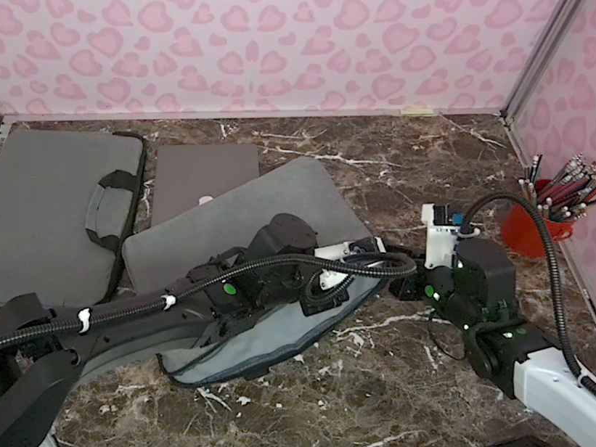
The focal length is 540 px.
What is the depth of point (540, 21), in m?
1.089
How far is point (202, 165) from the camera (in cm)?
115.1
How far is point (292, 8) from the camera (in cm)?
107.7
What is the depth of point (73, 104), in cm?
125.1
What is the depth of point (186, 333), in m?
0.553
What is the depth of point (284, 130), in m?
1.213
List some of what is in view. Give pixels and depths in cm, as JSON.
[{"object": "pens bundle in cup", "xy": [562, 194], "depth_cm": 92.2}]
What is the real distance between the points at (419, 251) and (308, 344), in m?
0.224
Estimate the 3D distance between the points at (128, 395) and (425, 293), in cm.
47.9
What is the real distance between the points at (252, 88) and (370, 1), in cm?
31.5
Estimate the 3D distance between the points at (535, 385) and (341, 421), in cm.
33.4
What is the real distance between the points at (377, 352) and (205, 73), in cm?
65.9
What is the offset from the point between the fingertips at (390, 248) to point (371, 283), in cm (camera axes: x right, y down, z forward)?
-3.8, 5.0, -2.4
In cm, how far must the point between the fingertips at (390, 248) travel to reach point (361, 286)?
7.8
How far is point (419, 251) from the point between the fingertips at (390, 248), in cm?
8.1
